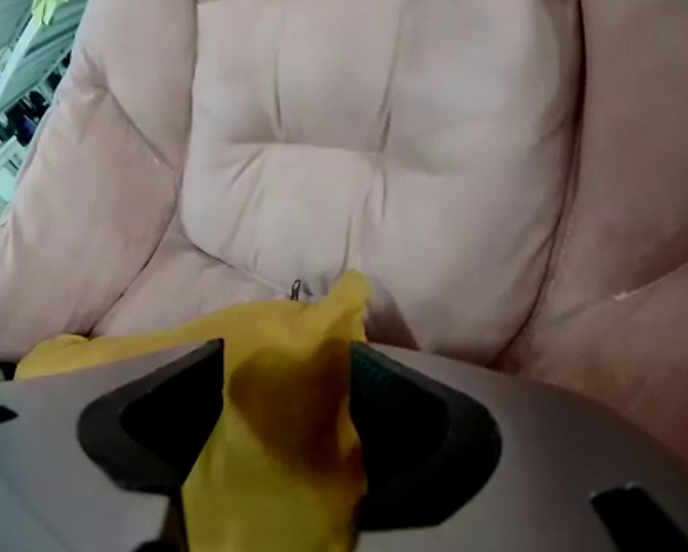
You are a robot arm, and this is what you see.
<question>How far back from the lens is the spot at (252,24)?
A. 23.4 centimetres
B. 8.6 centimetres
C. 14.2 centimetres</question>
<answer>C.</answer>
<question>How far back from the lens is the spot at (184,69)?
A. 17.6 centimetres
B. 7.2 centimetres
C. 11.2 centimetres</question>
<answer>A.</answer>
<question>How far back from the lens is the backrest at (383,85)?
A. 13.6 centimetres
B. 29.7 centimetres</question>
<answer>A.</answer>
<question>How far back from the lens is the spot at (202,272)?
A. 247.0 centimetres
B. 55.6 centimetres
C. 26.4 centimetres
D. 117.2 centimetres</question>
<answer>C.</answer>
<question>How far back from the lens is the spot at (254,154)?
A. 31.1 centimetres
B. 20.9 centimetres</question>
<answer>B.</answer>
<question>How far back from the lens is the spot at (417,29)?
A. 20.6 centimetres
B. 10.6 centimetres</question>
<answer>B.</answer>
